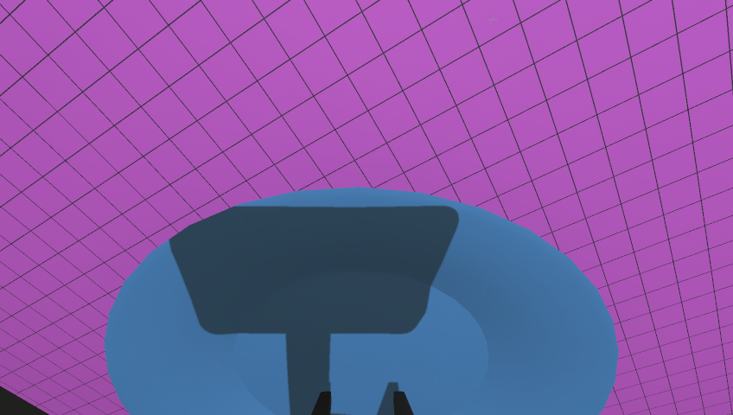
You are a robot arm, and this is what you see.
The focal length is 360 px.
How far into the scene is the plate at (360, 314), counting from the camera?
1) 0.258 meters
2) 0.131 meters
2) 0.131 meters
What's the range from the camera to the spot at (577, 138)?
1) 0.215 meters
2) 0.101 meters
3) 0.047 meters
2) 0.101 meters
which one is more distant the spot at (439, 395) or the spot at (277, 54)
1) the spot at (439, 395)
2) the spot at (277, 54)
1) the spot at (439, 395)
